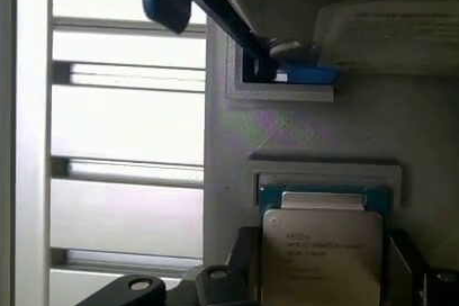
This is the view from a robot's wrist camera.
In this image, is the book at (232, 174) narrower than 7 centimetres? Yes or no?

not in frame

Give me the width of the slats at (128, 123), please. Measure in cm. Number only.

2.9

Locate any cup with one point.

no cup in this image

